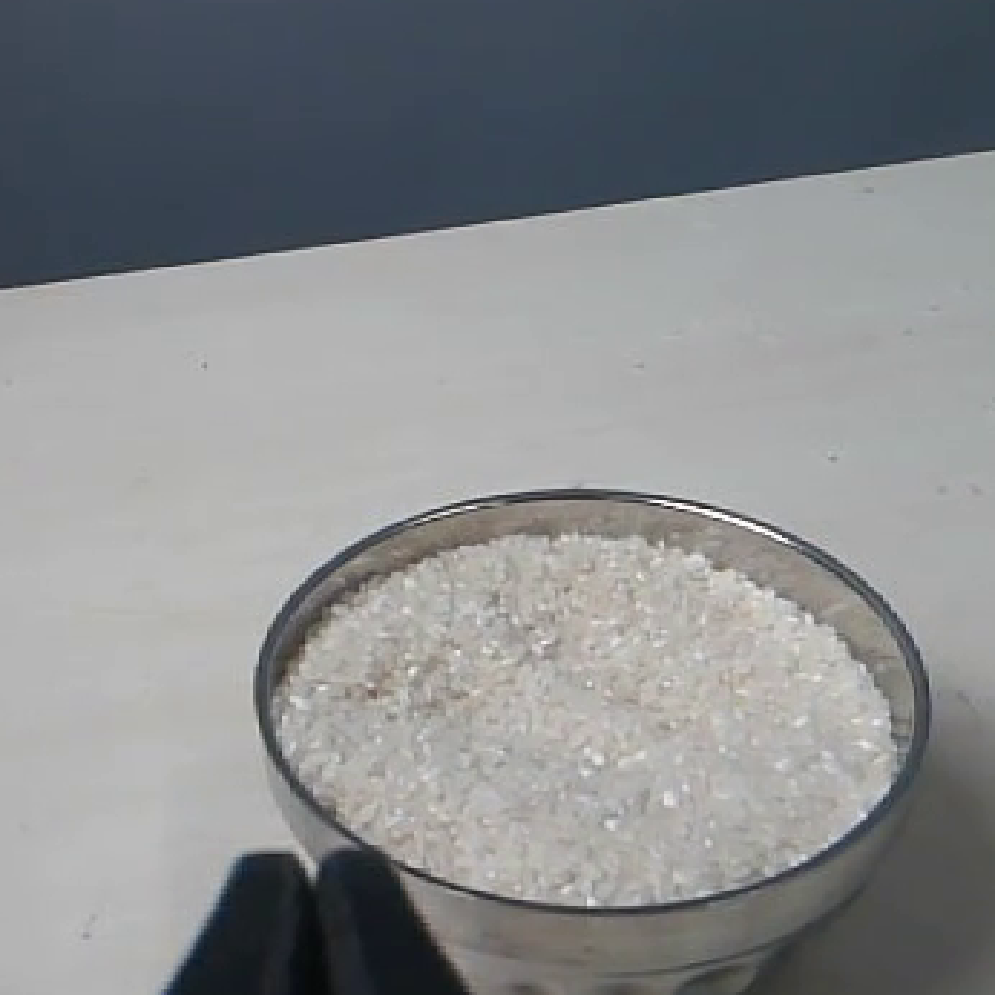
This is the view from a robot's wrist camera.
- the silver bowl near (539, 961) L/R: right
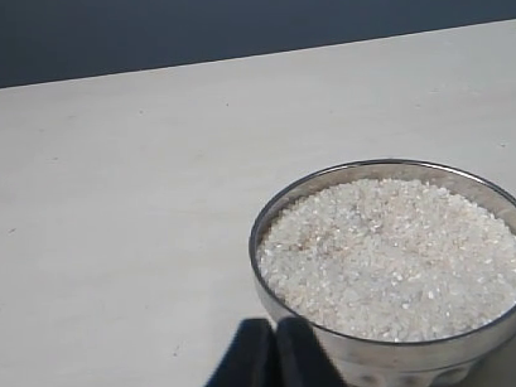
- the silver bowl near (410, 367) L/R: right
